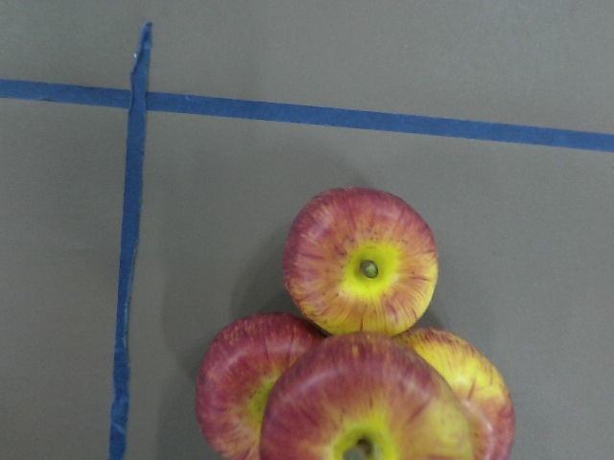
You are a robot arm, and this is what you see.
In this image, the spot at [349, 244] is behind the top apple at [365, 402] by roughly 4.0 cm.
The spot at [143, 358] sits 23.5 cm from the camera.
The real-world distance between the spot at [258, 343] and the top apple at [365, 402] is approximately 6.3 cm.
